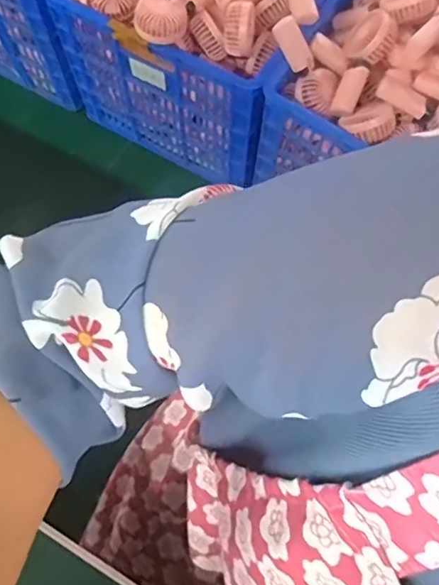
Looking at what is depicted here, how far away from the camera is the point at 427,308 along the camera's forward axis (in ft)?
0.412

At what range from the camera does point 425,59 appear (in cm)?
85.7

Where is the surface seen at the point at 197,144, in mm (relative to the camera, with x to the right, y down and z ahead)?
(-47, -320, 1142)

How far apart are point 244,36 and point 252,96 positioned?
10.3cm

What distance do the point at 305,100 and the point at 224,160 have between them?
304 mm

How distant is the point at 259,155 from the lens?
106.1 cm

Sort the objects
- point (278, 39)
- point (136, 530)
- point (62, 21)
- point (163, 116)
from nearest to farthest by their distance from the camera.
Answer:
point (136, 530) < point (278, 39) < point (62, 21) < point (163, 116)

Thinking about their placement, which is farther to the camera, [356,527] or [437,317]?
[356,527]

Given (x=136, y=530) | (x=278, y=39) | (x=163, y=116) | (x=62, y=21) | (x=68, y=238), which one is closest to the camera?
(x=68, y=238)

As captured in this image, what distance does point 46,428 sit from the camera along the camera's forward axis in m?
0.210

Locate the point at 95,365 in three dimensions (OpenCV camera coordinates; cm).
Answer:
(-4.8, 2.7, 21.4)

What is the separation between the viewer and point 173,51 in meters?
0.887

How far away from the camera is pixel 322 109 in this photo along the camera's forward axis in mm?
872

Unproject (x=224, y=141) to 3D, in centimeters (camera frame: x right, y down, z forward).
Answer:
(0.9, -30.8, 107.7)

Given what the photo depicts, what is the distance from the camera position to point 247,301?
0.562ft

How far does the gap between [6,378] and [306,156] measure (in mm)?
851

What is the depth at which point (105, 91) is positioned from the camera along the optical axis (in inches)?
45.25

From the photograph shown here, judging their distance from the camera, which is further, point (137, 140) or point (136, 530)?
point (137, 140)

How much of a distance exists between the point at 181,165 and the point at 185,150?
0.053 meters

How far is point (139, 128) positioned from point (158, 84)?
224 millimetres

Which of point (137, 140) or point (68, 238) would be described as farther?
point (137, 140)

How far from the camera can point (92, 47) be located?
3.325 ft

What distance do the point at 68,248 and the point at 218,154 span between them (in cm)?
94.7
